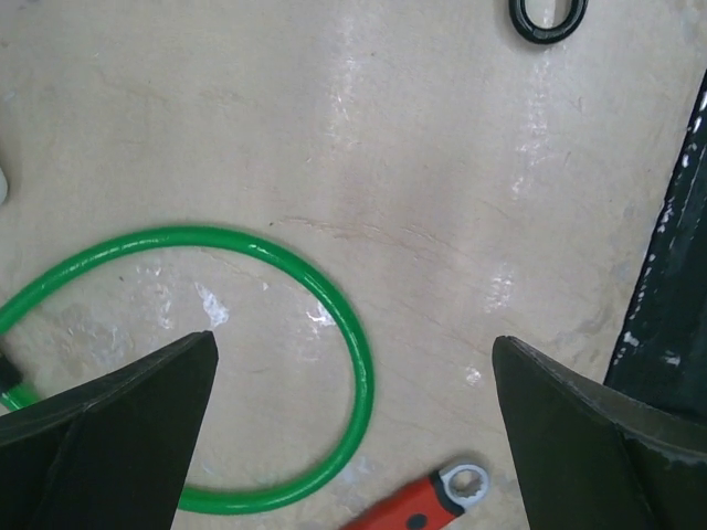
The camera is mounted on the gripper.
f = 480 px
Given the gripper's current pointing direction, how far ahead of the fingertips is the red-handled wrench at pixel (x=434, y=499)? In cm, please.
Something like 1 cm.
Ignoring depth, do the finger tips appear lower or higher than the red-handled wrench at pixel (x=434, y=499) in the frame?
The finger tips are higher in the frame.
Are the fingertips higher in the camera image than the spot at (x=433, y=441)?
Yes.
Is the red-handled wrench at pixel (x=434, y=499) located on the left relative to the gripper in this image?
No.
